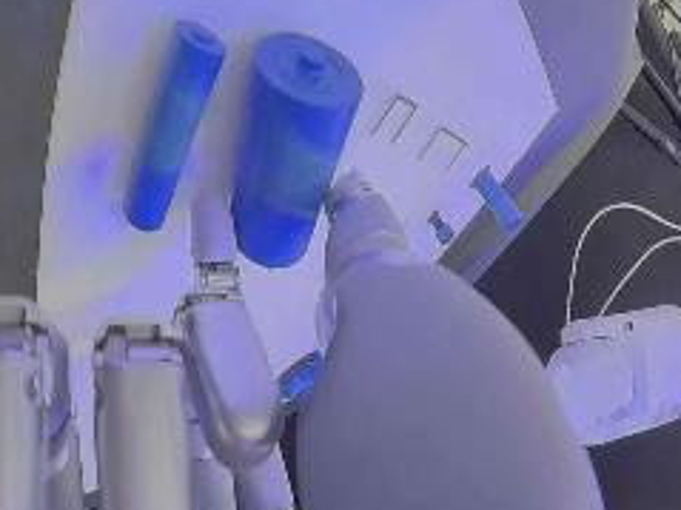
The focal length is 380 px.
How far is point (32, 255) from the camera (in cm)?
11.2
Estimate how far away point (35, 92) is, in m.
0.080
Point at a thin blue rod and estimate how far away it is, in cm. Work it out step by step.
Location: (172, 123)
Endpoints: (138, 225), (203, 31)
Size in pixels = sqrt((203 - 138)^2 + (225 - 31)^2) = 205 px
Real size ≈ 4.9 cm
Distance from the camera = focal length * real size / size in pixels = 380 * 4.9 / 205 = 9.1 cm
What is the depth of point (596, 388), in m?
0.324
